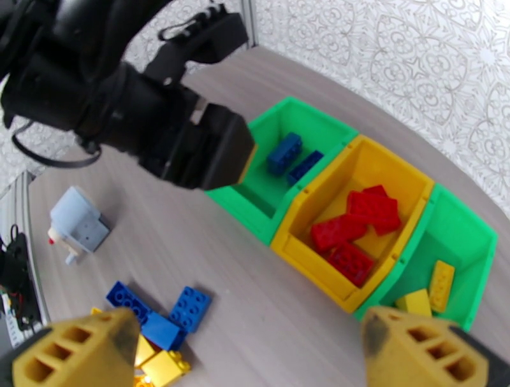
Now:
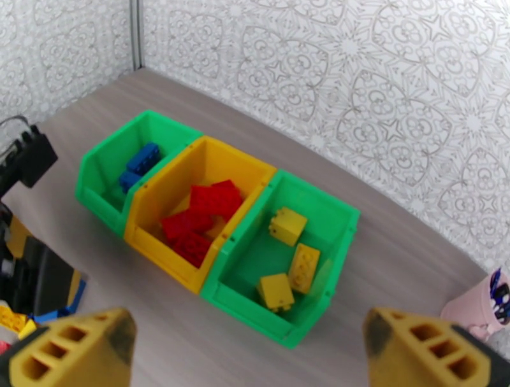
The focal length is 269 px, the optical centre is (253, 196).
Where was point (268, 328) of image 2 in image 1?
hidden
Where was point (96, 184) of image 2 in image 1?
hidden
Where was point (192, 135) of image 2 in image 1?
[349, 133]
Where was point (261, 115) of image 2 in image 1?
[394, 111]
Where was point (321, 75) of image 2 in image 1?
[460, 80]
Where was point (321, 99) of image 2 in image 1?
[458, 105]
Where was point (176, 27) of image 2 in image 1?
[297, 6]
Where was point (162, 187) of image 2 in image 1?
[320, 191]
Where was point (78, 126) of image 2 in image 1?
hidden
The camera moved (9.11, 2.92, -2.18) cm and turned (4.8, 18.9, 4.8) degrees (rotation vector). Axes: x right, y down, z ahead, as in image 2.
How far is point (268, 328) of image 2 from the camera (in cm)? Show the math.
Match in image 1: hidden, so can't triangulate
Estimated depth: about 26.0 cm
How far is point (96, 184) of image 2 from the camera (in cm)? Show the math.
Match in image 1: hidden, so can't triangulate
Estimated depth: about 35.8 cm
